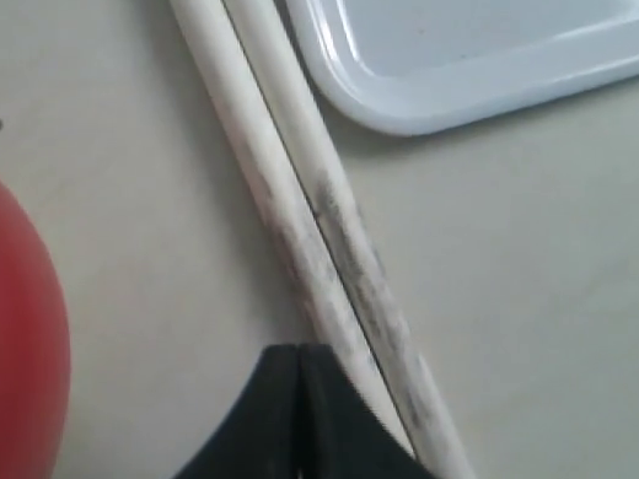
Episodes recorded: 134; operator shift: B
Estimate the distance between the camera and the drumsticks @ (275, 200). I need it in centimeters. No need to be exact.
about 17 centimeters
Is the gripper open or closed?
It looks closed
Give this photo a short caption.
Two worn white sticks side by side
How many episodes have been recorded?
134 episodes
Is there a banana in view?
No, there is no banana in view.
